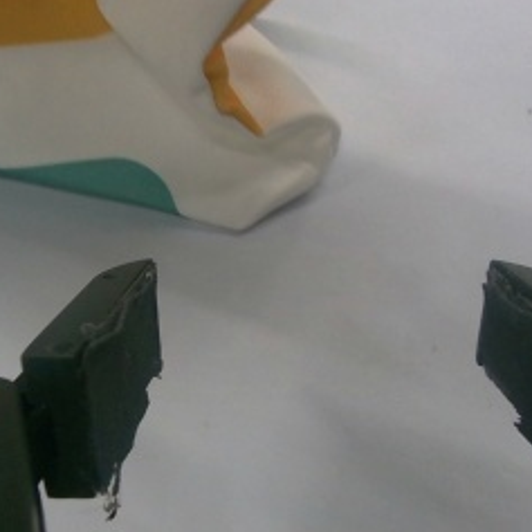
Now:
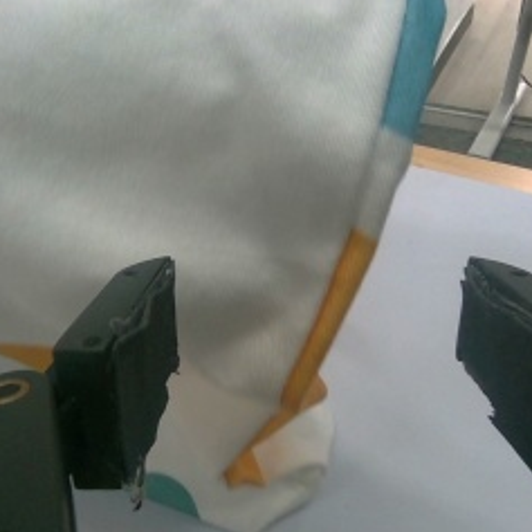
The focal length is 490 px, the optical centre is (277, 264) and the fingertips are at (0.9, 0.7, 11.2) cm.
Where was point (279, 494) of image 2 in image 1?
[279, 172]
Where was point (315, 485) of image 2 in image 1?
[322, 171]
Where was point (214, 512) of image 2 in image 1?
[197, 201]
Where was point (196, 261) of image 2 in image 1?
out of view
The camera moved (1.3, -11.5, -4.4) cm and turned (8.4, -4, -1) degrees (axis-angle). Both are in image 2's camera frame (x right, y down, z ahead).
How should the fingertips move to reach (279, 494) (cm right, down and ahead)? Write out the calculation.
Match in image 1: (279, 172)
Lens distortion: small
Corrected for the turn = (279, 172) rotated by (-8.4, 4, 1) degrees = (314, 245)
Parallax in y = 245 - 494 = -249 px
Pixels from centre = 245 - 264 = -19 px
Depth = (focal length * move down - pixels from centre * move ahead) / parallax = (490 * (-11.5) - (-19) * (-4.4)) / (-249) = (-5635 - 83.6) / (-249) = -5718.6 / (-249) = 23.0 cm
Right of the camera = (x - centre x) * depth / focal length = (279 - 277) * 23.0 / 490 = 0.1 cm
Down from the camera = (y - centre y) * depth / focal length = (494 - 264) * 23.0 / 490 = 10.8 cm
From the fingertips = (right, down, depth) - fingertips = (0.1, 10.8, 23.0) - (0.9, 0.7, 11.2) = (-0.8, 10.1, 11.8) cm
Would the fingertips close on that exact spot? no
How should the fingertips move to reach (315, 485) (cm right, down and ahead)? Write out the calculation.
Match in image 1: (322, 171)
Lens distortion: small
Corrected for the turn = (322, 171) rotated by (-8.4, 4, 1) degrees = (357, 245)
Parallax in y = 245 - 485 = -240 px
Pixels from centre = 245 - 264 = -19 px
Depth = (focal length * move down - pixels from centre * move ahead) / parallax = (490 * (-11.5) - (-19) * (-4.4)) / (-240) = (-5635 - 83.6) / (-240) = -5718.6 / (-240) = 23.8 cm
Right of the camera = (x - centre x) * depth / focal length = (315 - 277) * 23.8 / 490 = 1.8 cm
Down from the camera = (y - centre y) * depth / focal length = (485 - 264) * 23.8 / 490 = 10.7 cm
From the fingertips = (right, down, depth) - fingertips = (1.8, 10.7, 23.8) - (0.9, 0.7, 11.2) = (0.9, 10.0, 12.6) cm
Would the fingertips close on that exact spot? no
